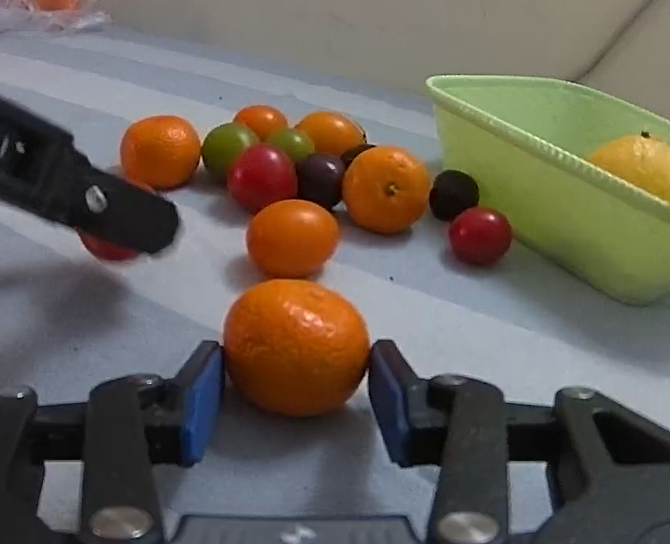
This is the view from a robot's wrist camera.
The z-distance from the camera to point (68,268) is 209 millimetres.
From the lens, point (255,299) is about 143 millimetres away.
When point (366,181) and point (178,0) are compared by distance to the camera, the closer is point (366,181).
Looking at point (449,210) and point (297,477), what sits nearer the lens is point (297,477).
